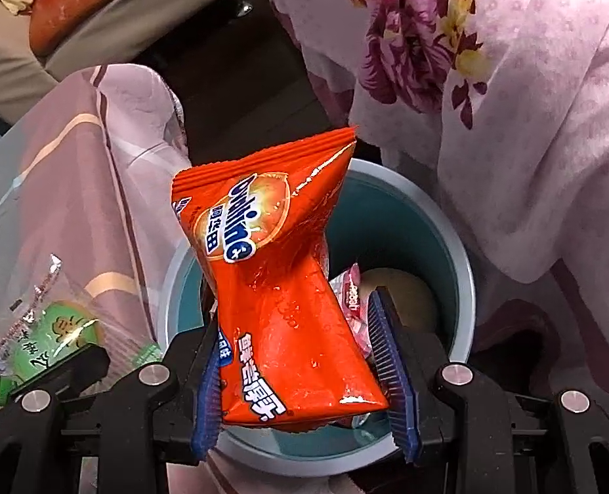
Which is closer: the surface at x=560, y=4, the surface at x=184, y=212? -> Should be the surface at x=184, y=212.
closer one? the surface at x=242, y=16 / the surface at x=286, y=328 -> The surface at x=286, y=328 is closer.
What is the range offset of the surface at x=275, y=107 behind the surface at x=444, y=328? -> 64.6 centimeters more distance.
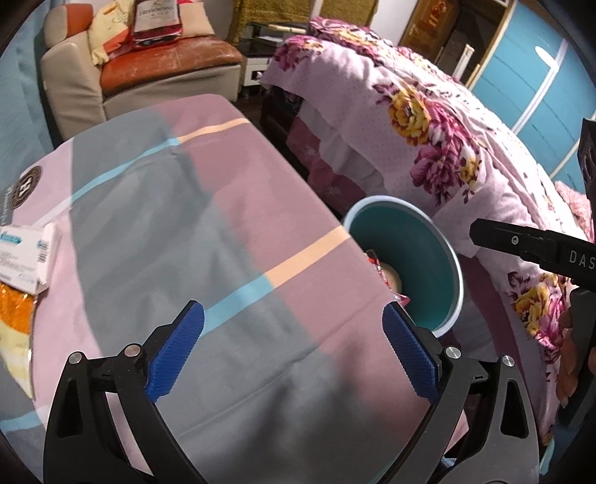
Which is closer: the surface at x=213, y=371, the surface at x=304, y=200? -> Should be the surface at x=213, y=371.
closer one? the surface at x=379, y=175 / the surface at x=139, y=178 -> The surface at x=139, y=178 is closer.
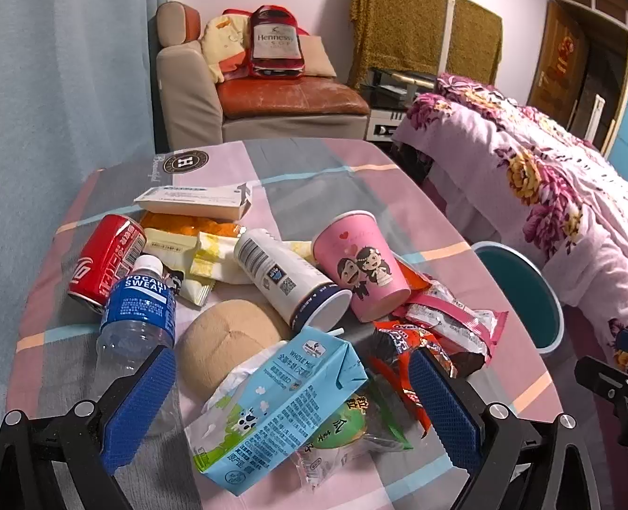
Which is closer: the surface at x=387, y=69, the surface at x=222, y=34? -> Should be the surface at x=222, y=34.
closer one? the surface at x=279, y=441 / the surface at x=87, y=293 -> The surface at x=279, y=441 is closer.
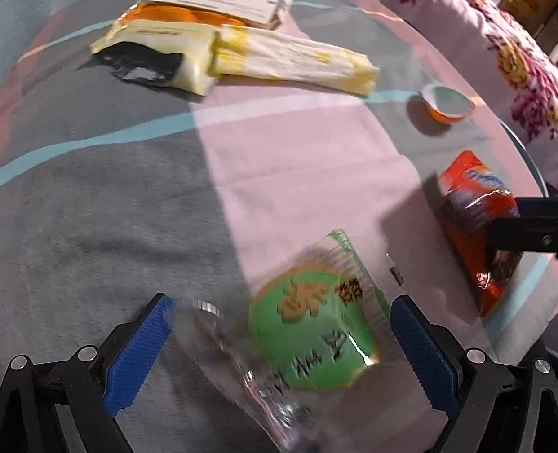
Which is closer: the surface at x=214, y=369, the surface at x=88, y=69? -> Should be the surface at x=214, y=369.
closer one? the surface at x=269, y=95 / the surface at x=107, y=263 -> The surface at x=107, y=263 is closer.
